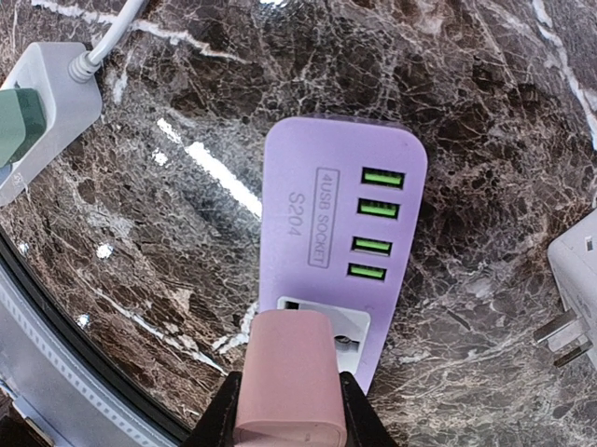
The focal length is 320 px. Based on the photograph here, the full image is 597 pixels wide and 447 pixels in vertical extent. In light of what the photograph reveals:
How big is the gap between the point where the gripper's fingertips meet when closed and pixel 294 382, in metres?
0.026

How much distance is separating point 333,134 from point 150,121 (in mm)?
94

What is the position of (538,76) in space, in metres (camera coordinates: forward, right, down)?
(0.086, 0.094, -0.056)

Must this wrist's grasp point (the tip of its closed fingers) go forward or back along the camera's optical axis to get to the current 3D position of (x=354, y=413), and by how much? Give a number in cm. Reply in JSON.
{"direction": "back", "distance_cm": 2.5}

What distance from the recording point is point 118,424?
27.1 centimetres

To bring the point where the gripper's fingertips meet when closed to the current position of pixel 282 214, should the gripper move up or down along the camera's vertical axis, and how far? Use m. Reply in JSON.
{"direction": "up", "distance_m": 0.055}

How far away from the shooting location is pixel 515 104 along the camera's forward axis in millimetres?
93

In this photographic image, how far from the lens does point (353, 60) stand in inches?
4.13

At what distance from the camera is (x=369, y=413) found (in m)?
0.068

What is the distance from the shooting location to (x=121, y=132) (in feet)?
0.464

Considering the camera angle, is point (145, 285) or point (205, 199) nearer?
point (205, 199)

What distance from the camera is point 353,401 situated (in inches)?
2.93

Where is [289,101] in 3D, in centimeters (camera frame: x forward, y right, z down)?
(11.7, 0.0, -4.7)

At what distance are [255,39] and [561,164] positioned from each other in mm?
132

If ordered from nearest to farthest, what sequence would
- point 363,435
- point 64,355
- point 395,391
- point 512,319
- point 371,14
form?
1. point 363,435
2. point 371,14
3. point 512,319
4. point 395,391
5. point 64,355

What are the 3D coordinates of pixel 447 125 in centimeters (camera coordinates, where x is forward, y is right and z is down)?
(10.4, 5.8, -3.6)

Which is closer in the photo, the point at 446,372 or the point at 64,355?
the point at 446,372

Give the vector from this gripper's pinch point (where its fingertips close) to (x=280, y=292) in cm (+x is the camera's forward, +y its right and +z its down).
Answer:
(1.8, -0.4, -2.8)

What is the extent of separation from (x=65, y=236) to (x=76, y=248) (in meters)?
0.012

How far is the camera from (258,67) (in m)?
0.115

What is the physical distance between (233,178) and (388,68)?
7.7 cm

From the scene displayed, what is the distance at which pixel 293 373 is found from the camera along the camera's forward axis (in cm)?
7.4

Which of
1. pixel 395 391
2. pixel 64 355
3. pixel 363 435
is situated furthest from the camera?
pixel 64 355

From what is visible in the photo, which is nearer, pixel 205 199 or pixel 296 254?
pixel 296 254

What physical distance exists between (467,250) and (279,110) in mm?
95

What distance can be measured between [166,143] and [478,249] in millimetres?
144

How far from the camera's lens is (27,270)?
0.219 meters
